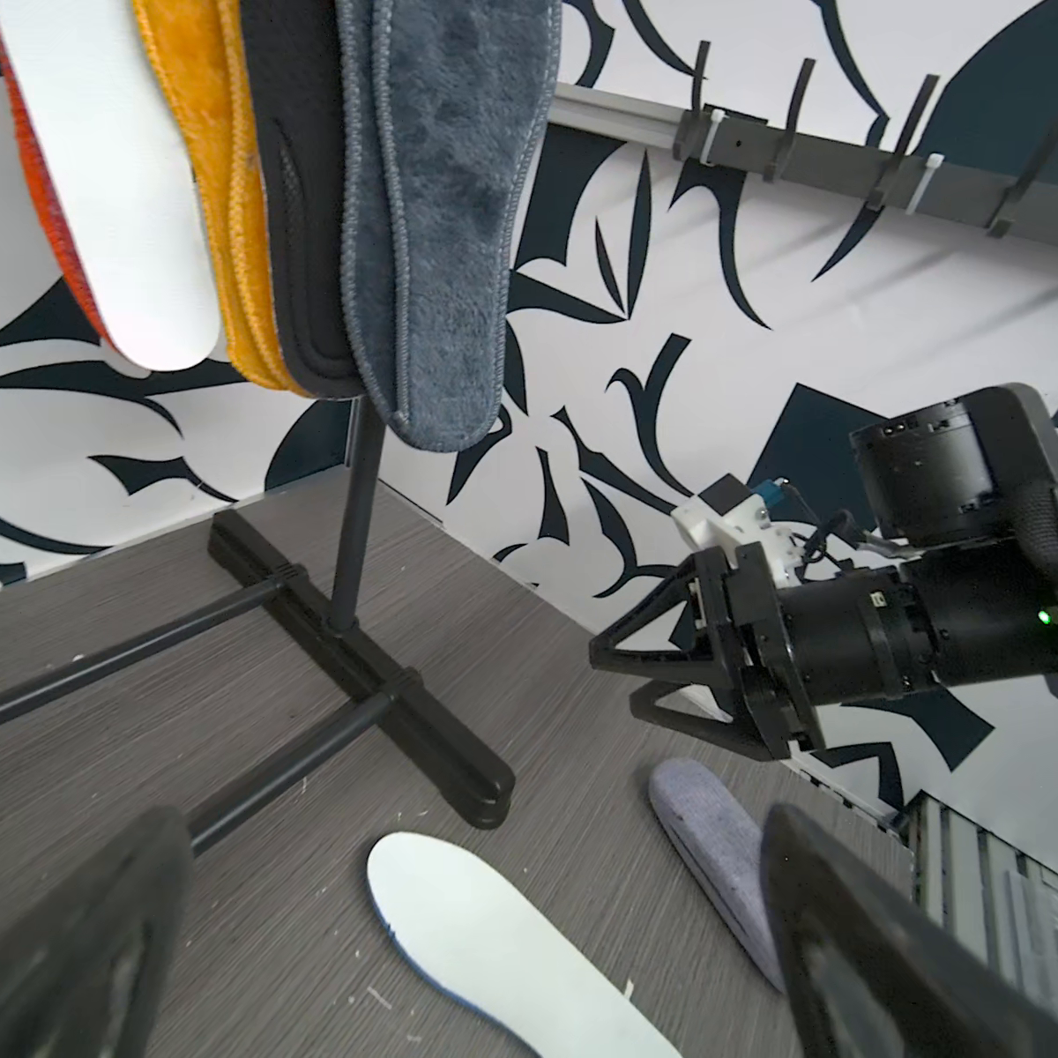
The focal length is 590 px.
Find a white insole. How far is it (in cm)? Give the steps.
Pixel: (470, 931)
Edges: (472, 1007), (552, 924)
Apparent span = √((552 − 472)² + (1007 − 924)²) = 115 px
Real span ≈ 6.7 cm
Depth = focal length × real span ÷ apparent span = 590 × 6.7 ÷ 115 = 34.4 cm
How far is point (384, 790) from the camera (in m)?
0.44
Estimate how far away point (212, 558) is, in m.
0.60
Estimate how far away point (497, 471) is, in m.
0.74
